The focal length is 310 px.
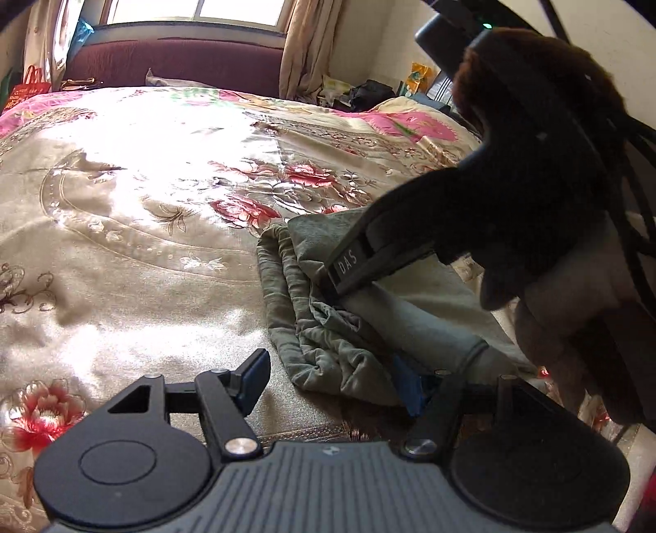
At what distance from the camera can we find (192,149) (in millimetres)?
434

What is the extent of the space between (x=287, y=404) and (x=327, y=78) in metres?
2.391

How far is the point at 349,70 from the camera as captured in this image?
2.002 metres

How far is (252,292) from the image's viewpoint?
0.232m

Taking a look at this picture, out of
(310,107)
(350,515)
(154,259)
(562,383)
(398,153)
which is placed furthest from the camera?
(310,107)

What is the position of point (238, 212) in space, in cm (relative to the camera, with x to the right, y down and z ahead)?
(-9.8, -7.7, 30.8)

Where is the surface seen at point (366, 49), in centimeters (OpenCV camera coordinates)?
(28.6, -192.3, 192.9)

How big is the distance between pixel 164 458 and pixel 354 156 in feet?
2.271

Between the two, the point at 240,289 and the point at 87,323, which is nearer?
the point at 87,323

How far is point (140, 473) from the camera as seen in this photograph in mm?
45

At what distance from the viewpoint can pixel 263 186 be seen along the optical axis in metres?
0.396

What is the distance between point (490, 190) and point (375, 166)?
627 millimetres

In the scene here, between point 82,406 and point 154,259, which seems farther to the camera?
point 154,259

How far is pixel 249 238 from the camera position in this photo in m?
0.280

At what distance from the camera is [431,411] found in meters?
0.075

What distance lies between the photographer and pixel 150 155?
0.368m

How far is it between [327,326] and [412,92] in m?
1.931
